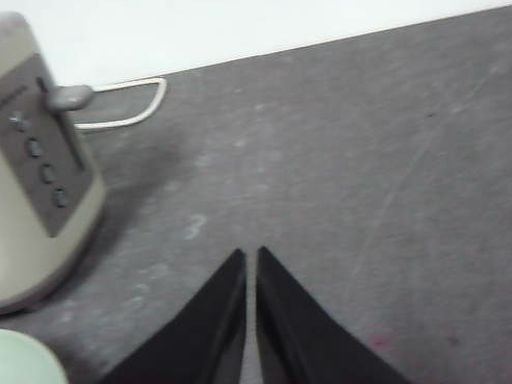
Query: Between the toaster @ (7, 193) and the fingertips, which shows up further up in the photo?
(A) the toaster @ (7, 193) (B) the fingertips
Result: (A)
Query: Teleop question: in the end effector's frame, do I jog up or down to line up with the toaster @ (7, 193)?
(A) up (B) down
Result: (B)
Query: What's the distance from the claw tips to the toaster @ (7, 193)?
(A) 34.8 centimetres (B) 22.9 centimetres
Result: (B)
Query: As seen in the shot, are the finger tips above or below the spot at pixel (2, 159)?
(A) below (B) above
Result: (A)
